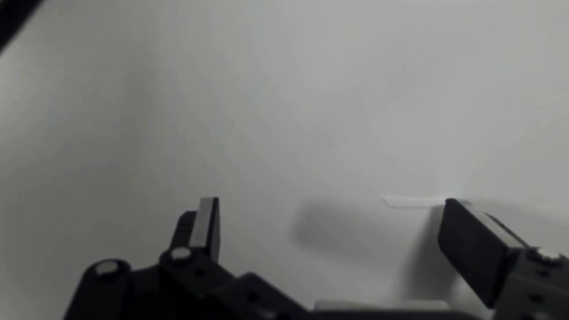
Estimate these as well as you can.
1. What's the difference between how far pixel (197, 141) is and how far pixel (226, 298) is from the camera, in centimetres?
9.3cm.
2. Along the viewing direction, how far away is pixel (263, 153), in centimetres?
17.8cm.
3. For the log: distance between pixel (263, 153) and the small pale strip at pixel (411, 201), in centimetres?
6.4cm.
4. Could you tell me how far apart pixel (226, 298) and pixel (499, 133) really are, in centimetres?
12.7cm.
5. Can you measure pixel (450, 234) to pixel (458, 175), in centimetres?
2.4cm.
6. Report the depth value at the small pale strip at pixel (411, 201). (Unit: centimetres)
17.1cm.
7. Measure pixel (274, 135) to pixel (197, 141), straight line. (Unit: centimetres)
3.6cm.
